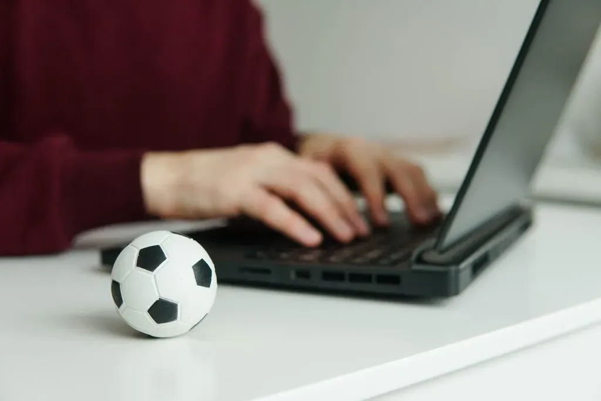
Operator: Estimate the camera's range to the mini soccer ball at 164,283. In cm, please.
Robot: 62.1 cm
Operator: Is the laptop base at 357,277 set back farther from the camera than the point at 157,168? (Y/N)
Robot: N
Operator: Camera distance of the point at 428,215? In cm, please.
Robot: 93.2 cm
Operator: The point at 157,168 from the laptop base at 357,277, distance? In cm, please.
Robot: 25.6 cm
Operator: Compute the norm of the vector from the mini soccer ball at 164,283 to the point at 108,338. In cm, please.
Robot: 5.2 cm
Operator: The point at 108,338 — depth? In cm, please.
Robot: 63.4 cm
Operator: Estimate how far from the lens the point at 105,205 is. In cm, please.
Robot: 87.7 cm
Operator: The point at 428,215 is how far from the point at 105,205? In cm, please.
Robot: 29.0 cm
